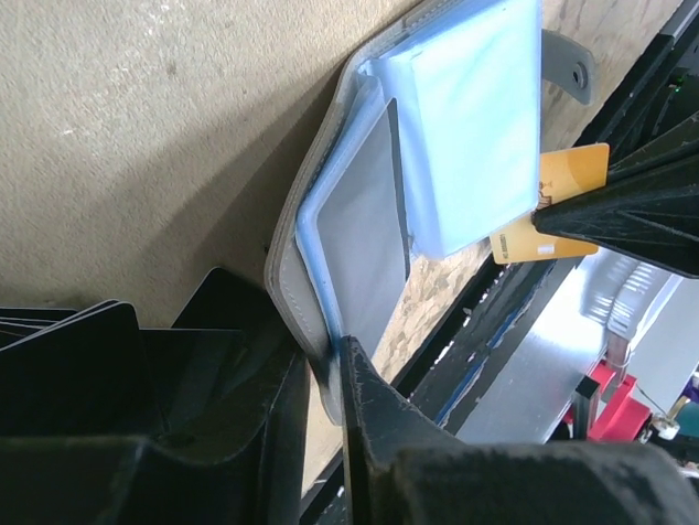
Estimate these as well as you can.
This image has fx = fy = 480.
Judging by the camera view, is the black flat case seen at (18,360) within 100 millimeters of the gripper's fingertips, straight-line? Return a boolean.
true
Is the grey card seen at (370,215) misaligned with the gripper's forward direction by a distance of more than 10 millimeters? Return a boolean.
true
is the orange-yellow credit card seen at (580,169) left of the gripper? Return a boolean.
false
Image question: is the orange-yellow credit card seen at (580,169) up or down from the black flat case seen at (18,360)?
up
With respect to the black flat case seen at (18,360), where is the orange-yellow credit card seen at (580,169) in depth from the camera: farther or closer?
farther
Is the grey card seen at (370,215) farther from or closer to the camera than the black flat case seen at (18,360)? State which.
farther
